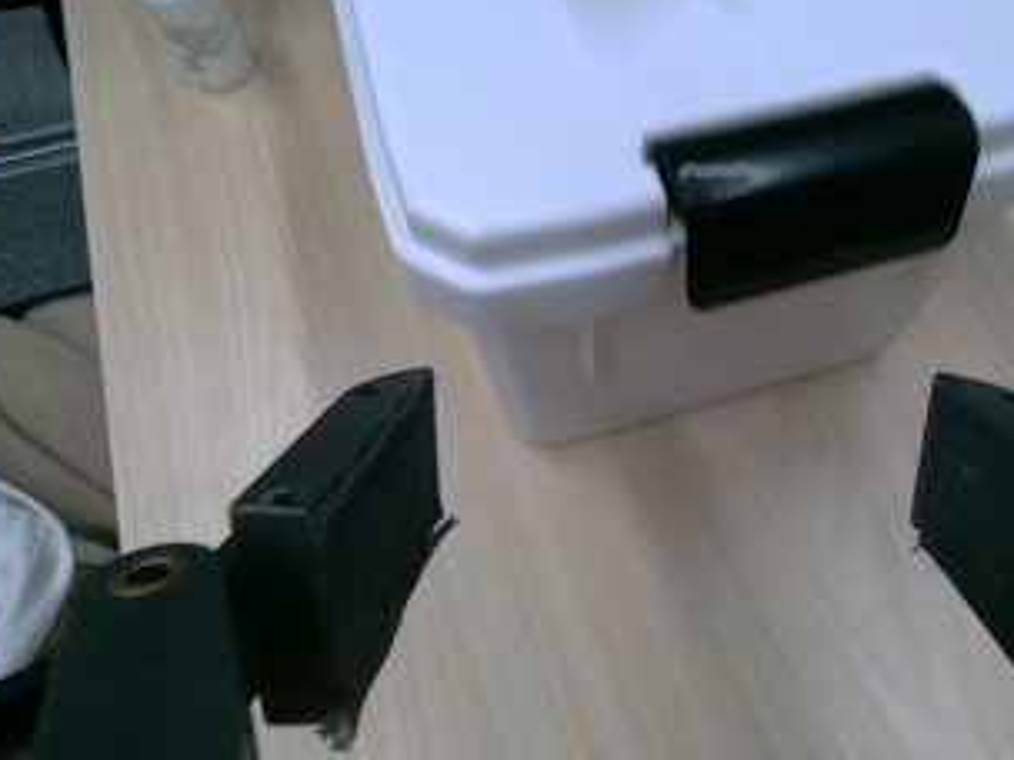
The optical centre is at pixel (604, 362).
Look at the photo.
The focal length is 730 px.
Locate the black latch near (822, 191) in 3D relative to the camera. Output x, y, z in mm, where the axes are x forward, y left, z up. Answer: [146, -44, 35]
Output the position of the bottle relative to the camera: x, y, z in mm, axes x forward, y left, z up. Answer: [307, 182, 152]
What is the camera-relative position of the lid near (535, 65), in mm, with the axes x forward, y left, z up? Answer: [155, 15, 64]
